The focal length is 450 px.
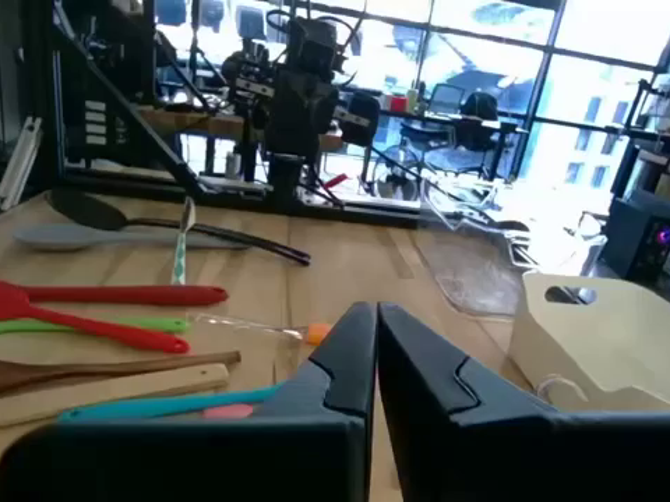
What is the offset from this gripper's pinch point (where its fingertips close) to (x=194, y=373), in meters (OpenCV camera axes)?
(-0.121, 0.078, 0.248)

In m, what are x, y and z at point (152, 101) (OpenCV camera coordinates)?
(-0.732, -0.603, 1.825)

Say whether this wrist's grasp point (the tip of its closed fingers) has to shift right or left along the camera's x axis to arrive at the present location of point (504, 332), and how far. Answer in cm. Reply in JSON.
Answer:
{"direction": "right", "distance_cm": 17.2}

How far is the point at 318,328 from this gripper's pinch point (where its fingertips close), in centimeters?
33.3

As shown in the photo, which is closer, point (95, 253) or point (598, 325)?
point (598, 325)

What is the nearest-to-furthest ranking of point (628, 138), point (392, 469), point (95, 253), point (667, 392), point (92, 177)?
point (392, 469) → point (667, 392) → point (95, 253) → point (92, 177) → point (628, 138)

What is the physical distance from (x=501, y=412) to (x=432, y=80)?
4668 mm

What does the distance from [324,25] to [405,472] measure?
60.1 centimetres

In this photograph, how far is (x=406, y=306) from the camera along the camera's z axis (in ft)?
1.698

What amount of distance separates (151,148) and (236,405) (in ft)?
1.658

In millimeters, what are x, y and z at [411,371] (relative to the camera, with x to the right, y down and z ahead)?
(13, 20, 77)

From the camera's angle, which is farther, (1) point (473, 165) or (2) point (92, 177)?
(1) point (473, 165)

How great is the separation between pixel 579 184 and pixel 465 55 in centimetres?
180.6

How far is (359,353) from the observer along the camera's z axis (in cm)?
7.8

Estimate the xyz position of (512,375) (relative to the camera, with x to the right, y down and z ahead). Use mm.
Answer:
(164, 115, 417)

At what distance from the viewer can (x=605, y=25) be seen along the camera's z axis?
4.207 m

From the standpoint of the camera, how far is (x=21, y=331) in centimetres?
37.2

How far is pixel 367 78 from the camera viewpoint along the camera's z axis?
14.123ft

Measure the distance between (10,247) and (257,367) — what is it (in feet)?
1.114

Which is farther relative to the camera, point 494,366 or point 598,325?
point 598,325

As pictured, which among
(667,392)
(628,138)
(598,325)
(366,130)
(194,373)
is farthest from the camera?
(628,138)

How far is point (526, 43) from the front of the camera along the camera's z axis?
4248 millimetres

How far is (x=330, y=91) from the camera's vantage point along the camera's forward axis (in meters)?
0.562

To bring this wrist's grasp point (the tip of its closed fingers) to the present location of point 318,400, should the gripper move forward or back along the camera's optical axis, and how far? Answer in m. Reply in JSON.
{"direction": "back", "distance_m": 0.047}

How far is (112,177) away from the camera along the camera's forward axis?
0.752 meters

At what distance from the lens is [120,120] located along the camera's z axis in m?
0.690

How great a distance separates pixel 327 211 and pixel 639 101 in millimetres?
4078
